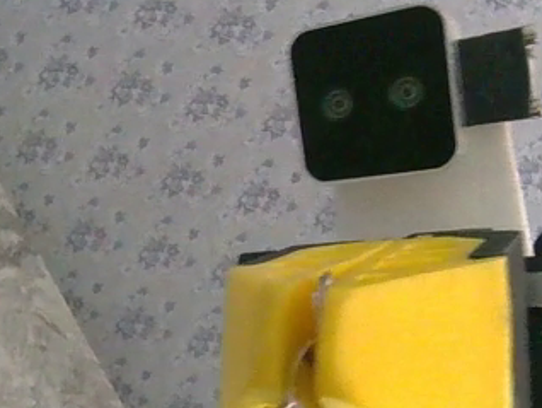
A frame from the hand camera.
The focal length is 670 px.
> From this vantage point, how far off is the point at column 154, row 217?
75.0 centimeters
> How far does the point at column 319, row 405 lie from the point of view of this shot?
9.3 centimeters
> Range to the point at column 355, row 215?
19.5 centimeters
